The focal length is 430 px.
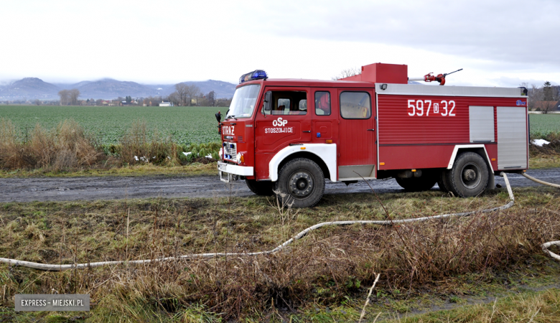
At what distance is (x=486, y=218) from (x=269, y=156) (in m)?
4.08

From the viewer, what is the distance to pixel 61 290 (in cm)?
416

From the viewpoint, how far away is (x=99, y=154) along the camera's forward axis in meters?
15.2

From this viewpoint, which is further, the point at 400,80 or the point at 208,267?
the point at 400,80

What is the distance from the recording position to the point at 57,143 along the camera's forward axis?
1452 cm

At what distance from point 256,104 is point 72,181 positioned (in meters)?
6.59

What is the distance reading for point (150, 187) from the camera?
1084 centimetres

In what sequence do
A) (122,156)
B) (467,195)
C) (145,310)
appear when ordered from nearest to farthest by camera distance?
(145,310) → (467,195) → (122,156)

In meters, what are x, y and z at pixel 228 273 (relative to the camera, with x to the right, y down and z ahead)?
(-0.49, 1.07, 4.08)

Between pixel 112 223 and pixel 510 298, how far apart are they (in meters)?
5.54

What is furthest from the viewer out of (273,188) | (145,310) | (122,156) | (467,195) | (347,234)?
(122,156)

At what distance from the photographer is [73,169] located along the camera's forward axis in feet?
45.4

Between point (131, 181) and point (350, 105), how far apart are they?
21.9 feet

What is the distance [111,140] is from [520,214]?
21.1m

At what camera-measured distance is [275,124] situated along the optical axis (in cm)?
820

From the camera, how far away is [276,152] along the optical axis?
8.23 meters

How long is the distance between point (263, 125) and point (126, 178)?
245 inches

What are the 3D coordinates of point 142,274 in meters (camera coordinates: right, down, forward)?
(-1.30, 1.07, 4.04)

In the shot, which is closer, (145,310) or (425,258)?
(145,310)

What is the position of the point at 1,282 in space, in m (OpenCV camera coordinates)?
(-2.77, 1.20, 4.24)

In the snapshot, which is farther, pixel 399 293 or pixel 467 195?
pixel 467 195

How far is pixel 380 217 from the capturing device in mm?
7398

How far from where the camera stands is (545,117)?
6247cm
